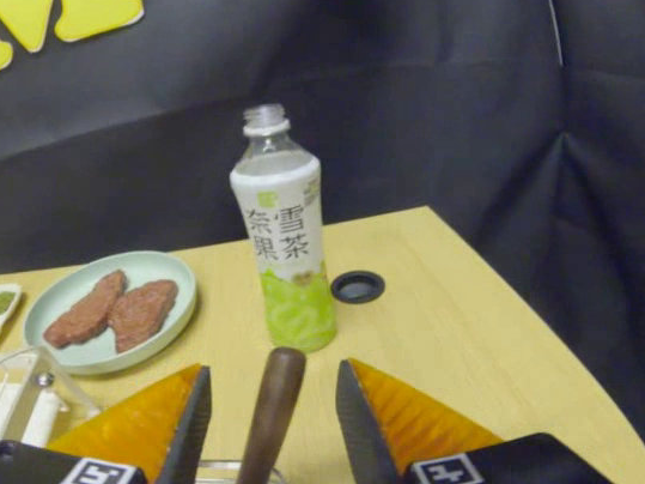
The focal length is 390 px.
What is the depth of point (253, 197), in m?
0.231
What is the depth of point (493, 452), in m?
0.066
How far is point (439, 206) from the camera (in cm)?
60.3
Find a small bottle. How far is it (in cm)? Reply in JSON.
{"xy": [275, 177], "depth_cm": 22.2}
